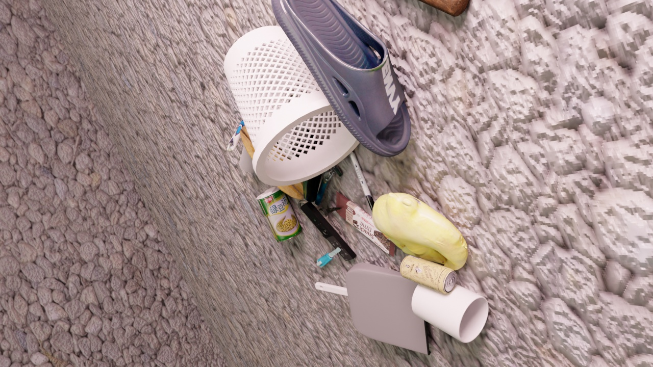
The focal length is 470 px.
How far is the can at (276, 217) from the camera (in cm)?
109.4
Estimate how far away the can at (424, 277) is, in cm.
71.8
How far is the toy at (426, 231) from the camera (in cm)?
71.5
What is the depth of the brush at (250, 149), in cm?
96.6
